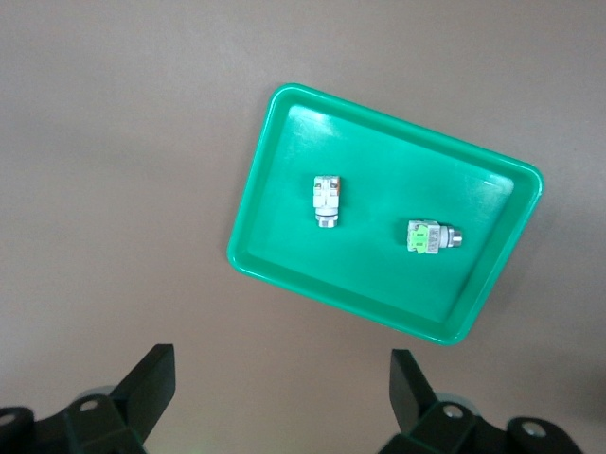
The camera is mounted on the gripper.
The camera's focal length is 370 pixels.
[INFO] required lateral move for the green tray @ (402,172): right
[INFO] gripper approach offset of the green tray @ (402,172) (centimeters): 30.6
